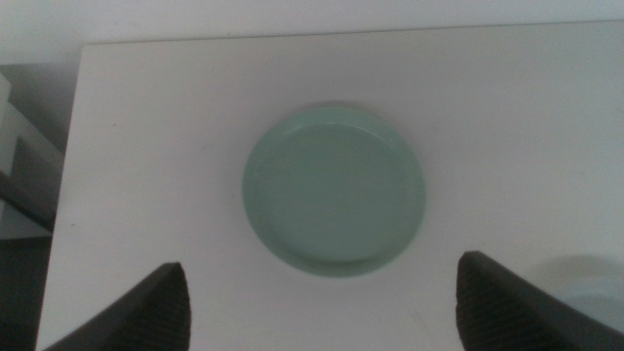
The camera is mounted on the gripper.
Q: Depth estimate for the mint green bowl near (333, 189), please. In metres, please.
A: 0.457 metres
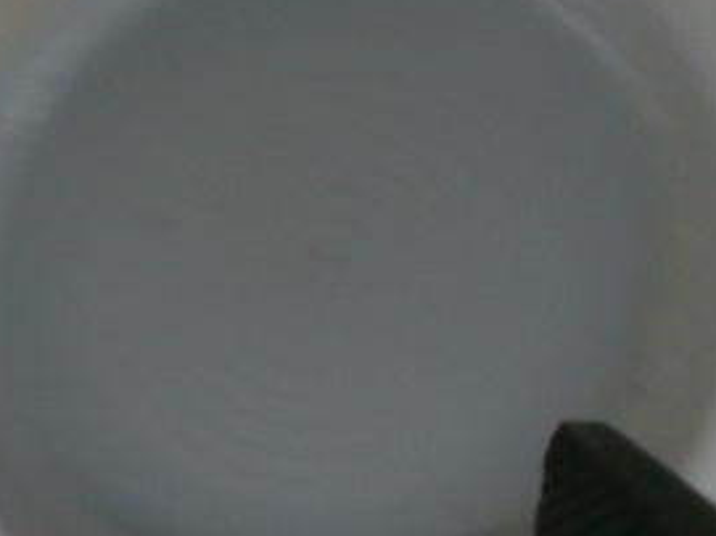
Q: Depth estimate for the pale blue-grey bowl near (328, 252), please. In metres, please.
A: 0.283 metres
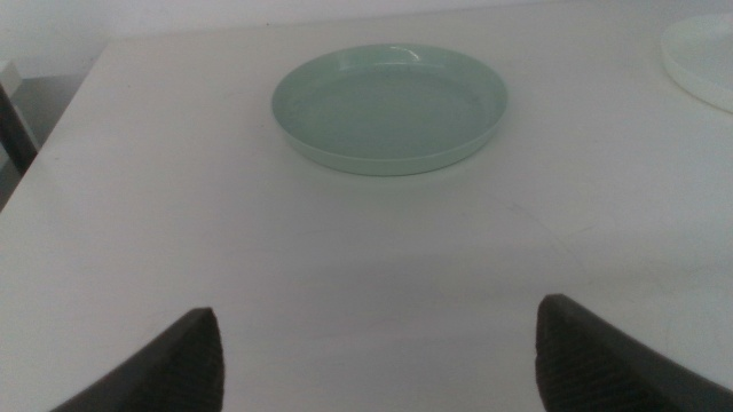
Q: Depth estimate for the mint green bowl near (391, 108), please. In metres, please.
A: 0.431 metres
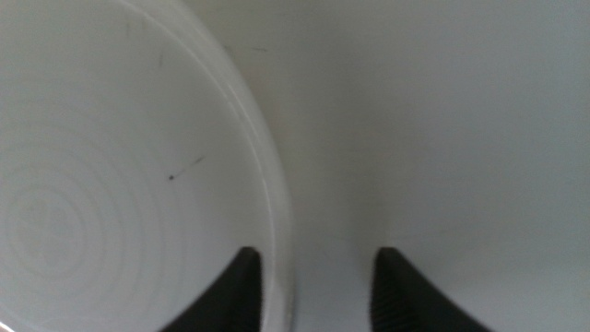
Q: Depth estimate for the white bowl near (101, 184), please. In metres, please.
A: 0.141 metres
